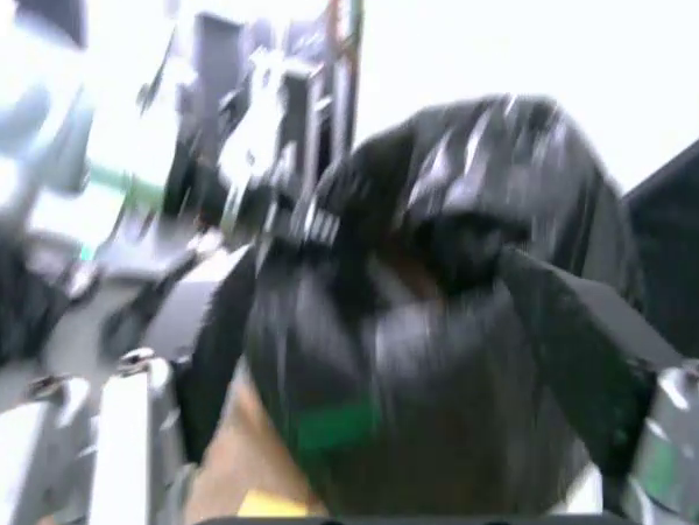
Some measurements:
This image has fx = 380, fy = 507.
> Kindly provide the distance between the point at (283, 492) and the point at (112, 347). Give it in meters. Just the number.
0.638
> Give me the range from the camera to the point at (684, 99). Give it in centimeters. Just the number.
41.4
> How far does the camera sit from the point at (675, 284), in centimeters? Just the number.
38.8
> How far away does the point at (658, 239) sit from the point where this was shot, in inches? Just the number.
15.7
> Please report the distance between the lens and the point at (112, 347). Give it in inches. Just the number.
39.8
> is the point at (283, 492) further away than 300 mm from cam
yes
